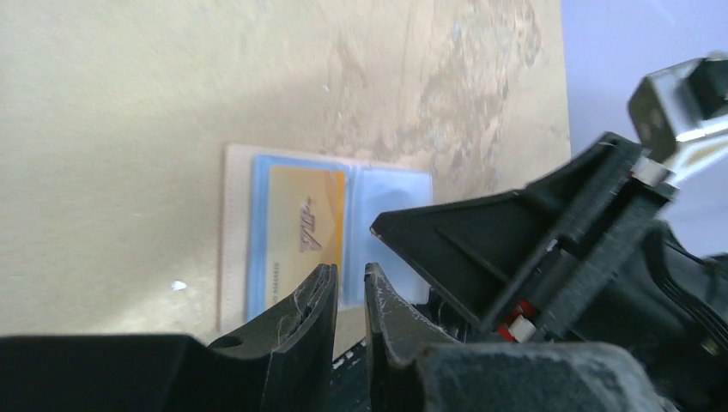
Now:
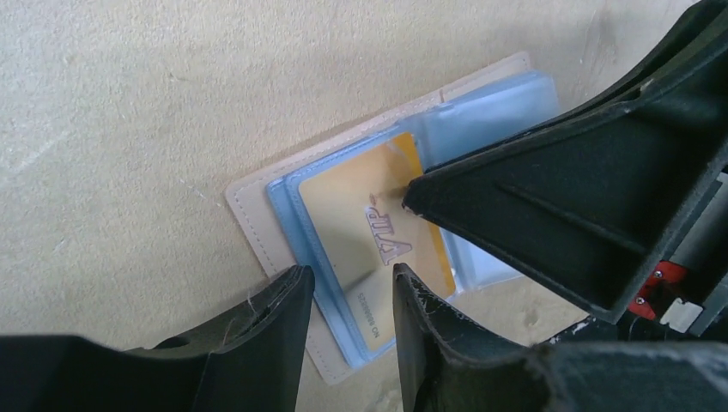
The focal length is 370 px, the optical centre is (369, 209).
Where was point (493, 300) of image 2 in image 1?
hidden
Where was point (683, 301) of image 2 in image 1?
moved
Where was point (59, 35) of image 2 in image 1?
out of view
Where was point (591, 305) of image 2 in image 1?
moved
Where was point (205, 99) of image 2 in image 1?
out of view
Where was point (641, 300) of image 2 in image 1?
moved
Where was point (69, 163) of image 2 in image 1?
out of view
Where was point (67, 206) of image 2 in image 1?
out of view
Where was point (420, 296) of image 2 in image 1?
on the gripper
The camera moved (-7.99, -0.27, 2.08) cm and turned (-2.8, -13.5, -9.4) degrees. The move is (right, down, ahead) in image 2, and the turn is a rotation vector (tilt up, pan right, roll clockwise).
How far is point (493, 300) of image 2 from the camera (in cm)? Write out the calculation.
In image 1: hidden, so can't triangulate
Depth: about 21.5 cm
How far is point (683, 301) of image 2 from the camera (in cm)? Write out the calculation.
In image 1: it moved, so can't triangulate
Depth: about 10.1 cm
